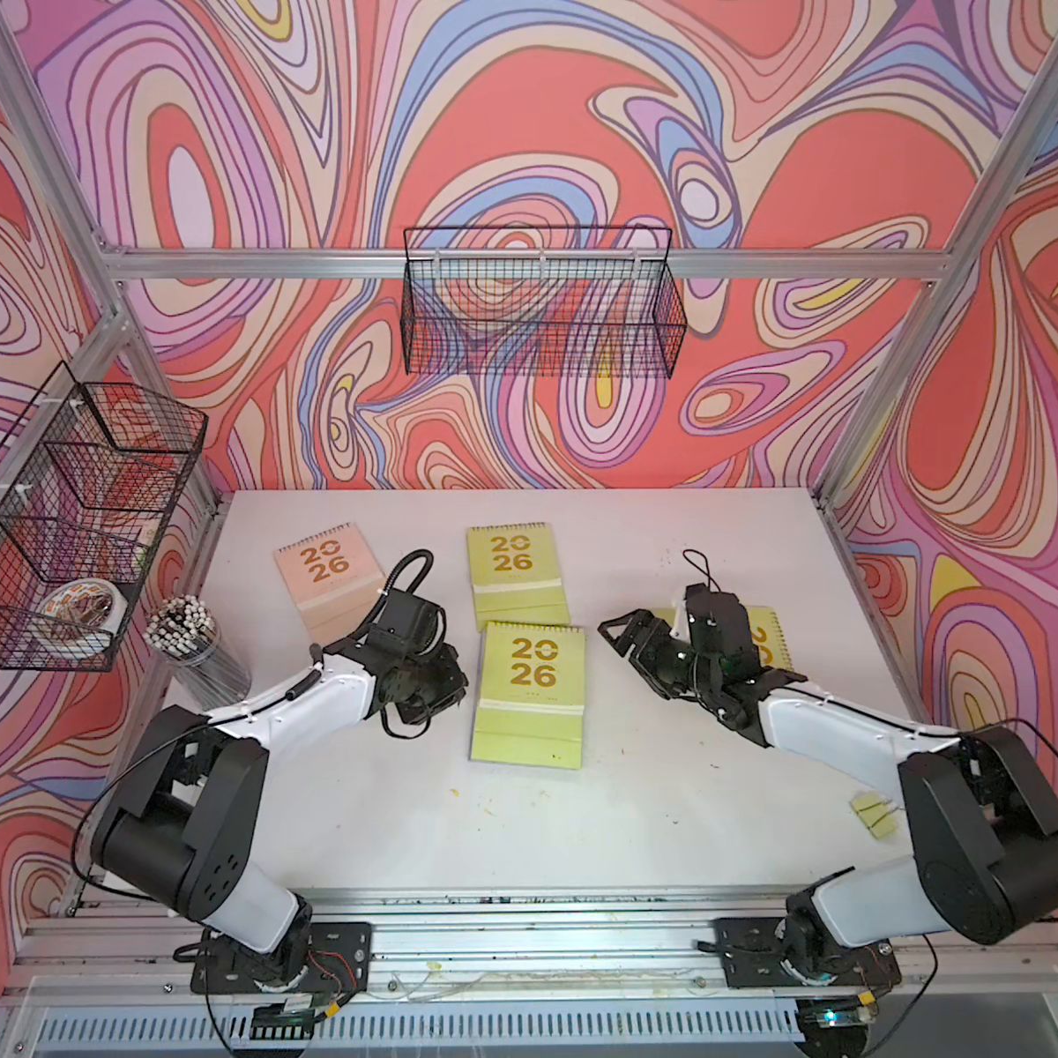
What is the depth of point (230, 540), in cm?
118.6
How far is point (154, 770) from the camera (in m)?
0.46
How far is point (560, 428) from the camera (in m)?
1.16
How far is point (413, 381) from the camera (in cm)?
108.4
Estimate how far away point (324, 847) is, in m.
0.85
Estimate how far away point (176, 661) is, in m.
0.83
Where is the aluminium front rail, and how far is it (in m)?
(635, 979), 0.740 m
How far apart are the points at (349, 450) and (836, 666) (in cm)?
89.2
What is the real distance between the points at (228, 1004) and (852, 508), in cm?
123.0
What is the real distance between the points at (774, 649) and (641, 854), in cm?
38.2
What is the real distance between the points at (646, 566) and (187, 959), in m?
0.85
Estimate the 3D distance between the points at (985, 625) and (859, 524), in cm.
34.1
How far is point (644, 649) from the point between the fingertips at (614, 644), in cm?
11.1
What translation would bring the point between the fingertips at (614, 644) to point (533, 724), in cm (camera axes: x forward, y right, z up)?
-0.2, -11.5, -11.3
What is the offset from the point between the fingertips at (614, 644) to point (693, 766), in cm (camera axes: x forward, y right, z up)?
-1.2, 10.7, -16.9
